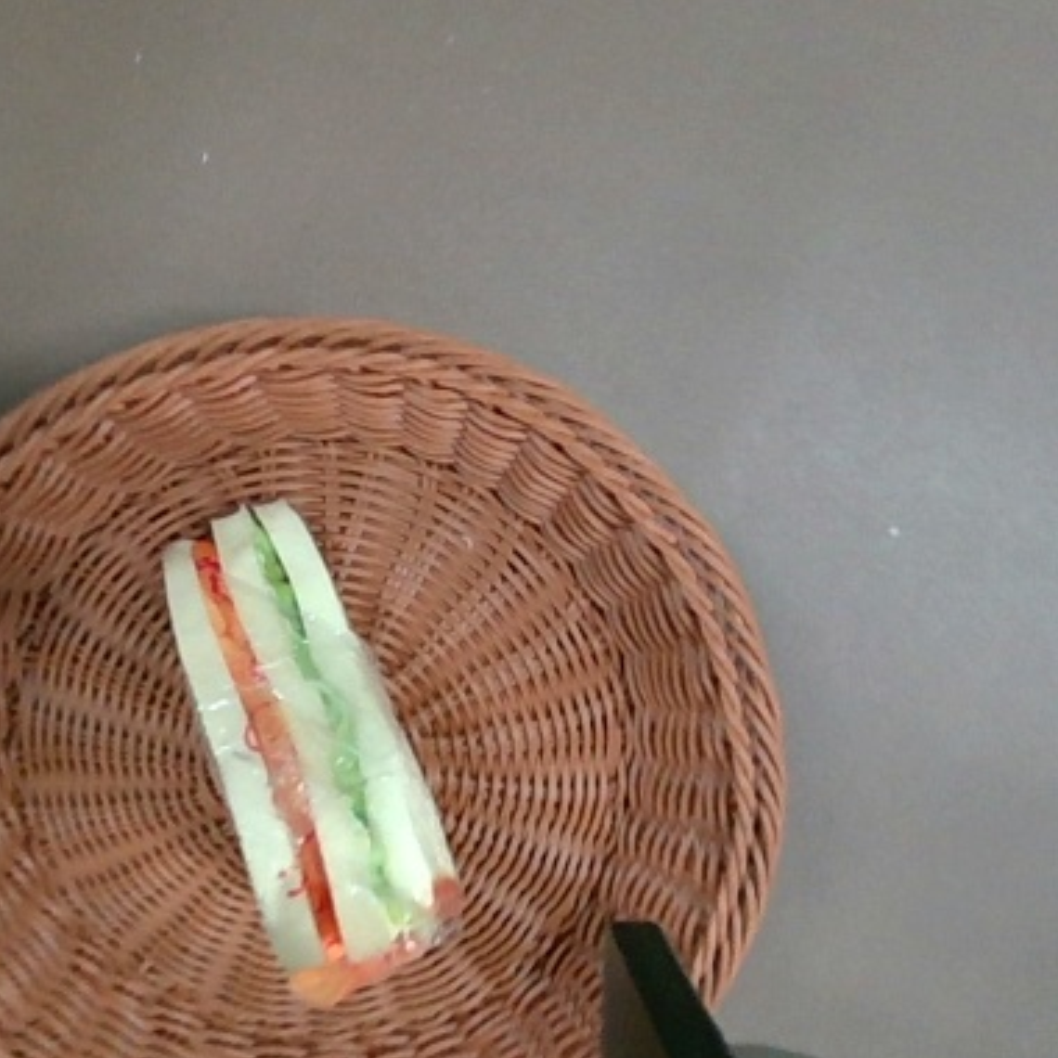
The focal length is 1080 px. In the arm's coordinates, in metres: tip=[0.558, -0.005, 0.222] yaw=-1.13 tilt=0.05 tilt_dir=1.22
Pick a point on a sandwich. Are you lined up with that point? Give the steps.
Sandwich: pixel (321, 778)
Spot straight below the gripper: (344, 722)
Gap right in the image ≈ -0.006 m
Gap up in the image ≈ -0.012 m
Image right, in the arm's axes = (cos(yaw), sin(yaw)) = (cos(-1.13), sin(-1.13)) = (0.427, -0.904)
Image up, in the arm's axes = (-sin(yaw), cos(yaw)) = (0.904, 0.427)
Move = gap right × image right + gap up × image up = -0.006 × (0.427, -0.904) + (-0.012) × (0.904, 0.427) = (-0.013, 0.000) m
New position = tip + move = (0.558, -0.005) + (-0.013, 0.000) = (0.545, -0.005) m
Distance to move = √((-0.013)² + 0.000²) = 0.013 m
Lined up (within 0.02 m)? 0.013 < 0.02, so yes
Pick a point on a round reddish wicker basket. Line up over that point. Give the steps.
Round reddish wicker basket: pixel (544, 597)
Spot straight below the gripper: (344, 722)
Gap right in the image ≈ 0.063 m
Gap up in the image ≈ 0.022 m
Image right, in the arm's axes = (cos(yaw), sin(yaw)) = (cos(-1.13), sin(-1.13)) = (0.427, -0.904)
Image up, in the arm's axes = (-sin(yaw), cos(yaw)) = (0.904, 0.427)
Move = gap right × image right + gap up × image up = 0.063 × (0.427, -0.904) + 0.022 × (0.904, 0.427) = (0.047, -0.048) m
New position = tip + move = (0.558, -0.005) + (0.047, -0.048) = (0.605, -0.053) m
Distance to move = √(0.047² + (-0.048)²) = 0.067 m
Lined up before moving (within 0.02 m)? 0.067 ≥ 0.02, so no
